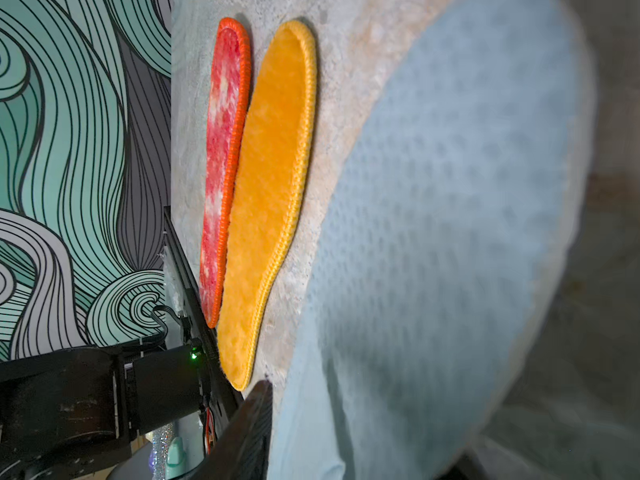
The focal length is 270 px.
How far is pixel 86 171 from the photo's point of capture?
436 mm

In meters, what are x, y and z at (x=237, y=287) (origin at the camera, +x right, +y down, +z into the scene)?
(-0.055, 0.030, 0.184)

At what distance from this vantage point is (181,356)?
263mm

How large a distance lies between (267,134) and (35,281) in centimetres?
57.9

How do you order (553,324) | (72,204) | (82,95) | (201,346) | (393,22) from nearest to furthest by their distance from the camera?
1. (553,324)
2. (393,22)
3. (201,346)
4. (82,95)
5. (72,204)

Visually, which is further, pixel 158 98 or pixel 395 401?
pixel 158 98

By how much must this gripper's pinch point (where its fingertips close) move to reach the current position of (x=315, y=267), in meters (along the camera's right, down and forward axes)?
(-0.004, -0.039, 0.012)

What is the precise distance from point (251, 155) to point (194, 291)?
0.201 metres

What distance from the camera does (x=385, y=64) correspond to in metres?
0.080

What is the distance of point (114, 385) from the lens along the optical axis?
0.769 feet

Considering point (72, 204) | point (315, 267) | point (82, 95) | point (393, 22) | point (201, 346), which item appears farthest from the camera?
point (72, 204)

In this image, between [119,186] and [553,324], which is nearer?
[553,324]

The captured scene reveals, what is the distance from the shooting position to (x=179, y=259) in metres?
0.369

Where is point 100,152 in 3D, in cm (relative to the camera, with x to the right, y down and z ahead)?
(-35.0, -13.0, 43.5)

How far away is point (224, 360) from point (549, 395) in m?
0.212

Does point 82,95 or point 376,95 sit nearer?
point 376,95

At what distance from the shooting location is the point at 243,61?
152 millimetres

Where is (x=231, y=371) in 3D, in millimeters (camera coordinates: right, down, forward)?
(-67, 93, 206)

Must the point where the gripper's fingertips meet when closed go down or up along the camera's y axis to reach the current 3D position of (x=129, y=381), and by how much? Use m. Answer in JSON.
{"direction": "down", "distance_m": 0.067}

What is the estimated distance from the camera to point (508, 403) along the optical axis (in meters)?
0.060

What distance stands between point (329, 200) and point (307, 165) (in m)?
0.020

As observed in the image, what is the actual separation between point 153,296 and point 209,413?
0.422 metres

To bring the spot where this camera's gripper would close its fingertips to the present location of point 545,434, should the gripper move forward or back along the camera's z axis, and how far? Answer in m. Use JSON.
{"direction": "back", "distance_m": 0.040}

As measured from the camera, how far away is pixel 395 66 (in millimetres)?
77

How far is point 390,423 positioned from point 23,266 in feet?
2.063

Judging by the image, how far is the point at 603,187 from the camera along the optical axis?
46 mm

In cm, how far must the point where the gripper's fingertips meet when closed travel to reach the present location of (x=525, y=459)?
5.7
